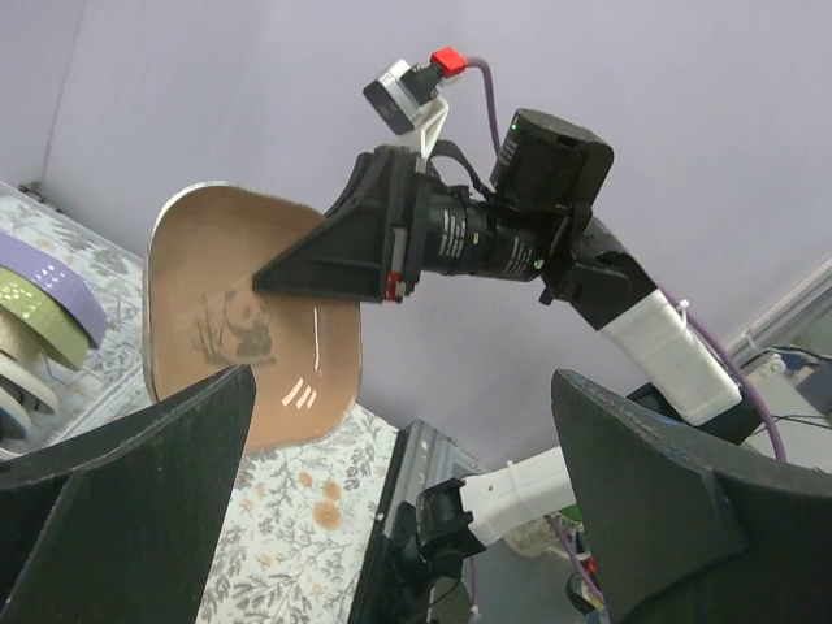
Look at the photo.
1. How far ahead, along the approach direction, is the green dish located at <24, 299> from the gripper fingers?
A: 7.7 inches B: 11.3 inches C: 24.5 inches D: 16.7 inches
A
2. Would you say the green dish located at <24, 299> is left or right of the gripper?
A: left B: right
A
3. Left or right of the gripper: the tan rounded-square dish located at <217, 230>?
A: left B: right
A
